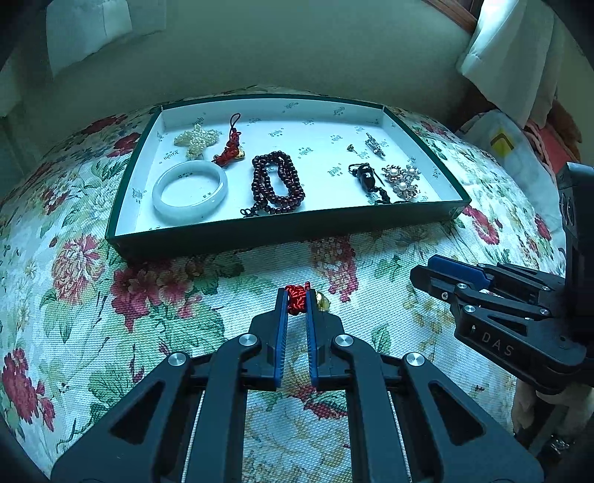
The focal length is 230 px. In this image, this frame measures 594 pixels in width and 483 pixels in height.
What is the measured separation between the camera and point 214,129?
0.232m

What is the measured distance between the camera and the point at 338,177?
8.74 inches

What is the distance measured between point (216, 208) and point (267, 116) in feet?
0.567

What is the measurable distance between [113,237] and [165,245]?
3.8 cm

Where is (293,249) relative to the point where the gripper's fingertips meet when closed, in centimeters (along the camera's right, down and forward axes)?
(-0.2, -2.8, 3.7)

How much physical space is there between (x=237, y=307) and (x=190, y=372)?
74mm

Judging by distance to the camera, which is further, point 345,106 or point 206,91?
point 206,91

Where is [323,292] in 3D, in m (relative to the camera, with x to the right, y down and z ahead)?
(0.018, 0.036, 0.152)

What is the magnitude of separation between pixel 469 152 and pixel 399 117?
0.180 meters

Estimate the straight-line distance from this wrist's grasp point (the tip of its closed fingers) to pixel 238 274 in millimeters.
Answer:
45

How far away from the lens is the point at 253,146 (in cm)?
23.3

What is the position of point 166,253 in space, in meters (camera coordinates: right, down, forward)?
(-0.091, 0.010, 0.141)

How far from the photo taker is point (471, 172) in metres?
0.313

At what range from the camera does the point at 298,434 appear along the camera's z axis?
9.6 centimetres

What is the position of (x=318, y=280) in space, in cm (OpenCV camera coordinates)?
(1.5, 2.8, 15.6)

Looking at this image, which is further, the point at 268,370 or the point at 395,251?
the point at 395,251

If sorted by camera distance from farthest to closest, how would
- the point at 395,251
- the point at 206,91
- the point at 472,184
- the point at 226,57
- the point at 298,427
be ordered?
the point at 206,91 > the point at 226,57 > the point at 472,184 > the point at 395,251 > the point at 298,427

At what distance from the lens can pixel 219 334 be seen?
0.411 ft

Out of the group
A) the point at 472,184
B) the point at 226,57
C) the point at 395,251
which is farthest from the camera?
the point at 226,57

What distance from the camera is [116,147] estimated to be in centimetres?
23.9

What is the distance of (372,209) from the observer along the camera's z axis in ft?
0.517

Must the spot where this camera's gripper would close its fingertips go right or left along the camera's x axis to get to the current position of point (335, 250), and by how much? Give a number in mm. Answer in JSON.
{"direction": "right", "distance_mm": 30}

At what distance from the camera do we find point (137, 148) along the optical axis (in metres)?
0.168

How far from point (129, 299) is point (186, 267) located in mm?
50

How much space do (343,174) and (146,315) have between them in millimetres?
217

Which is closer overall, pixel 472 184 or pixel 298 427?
pixel 298 427

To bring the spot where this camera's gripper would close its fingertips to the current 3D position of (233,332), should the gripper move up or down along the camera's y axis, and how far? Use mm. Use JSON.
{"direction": "down", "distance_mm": 22}
